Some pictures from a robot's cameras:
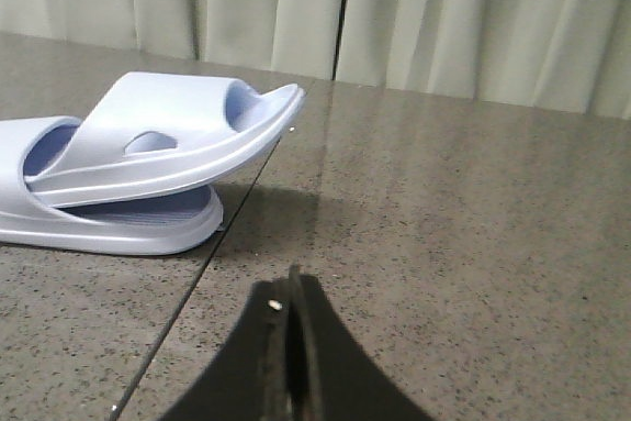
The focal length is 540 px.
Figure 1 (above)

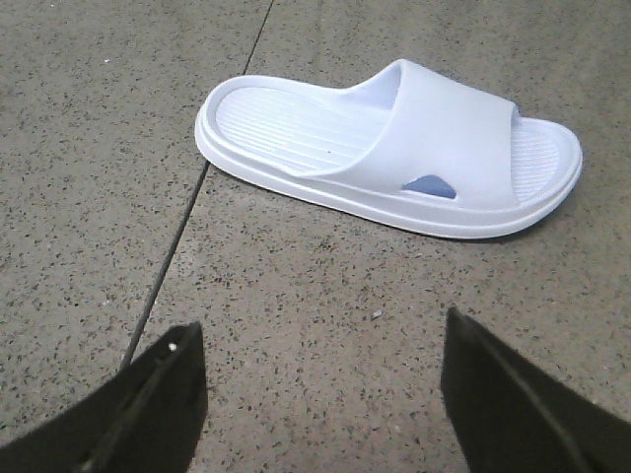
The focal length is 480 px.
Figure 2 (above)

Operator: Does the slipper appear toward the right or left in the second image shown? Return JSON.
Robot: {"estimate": "right"}
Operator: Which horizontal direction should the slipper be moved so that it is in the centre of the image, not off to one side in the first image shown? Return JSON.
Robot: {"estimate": "right"}
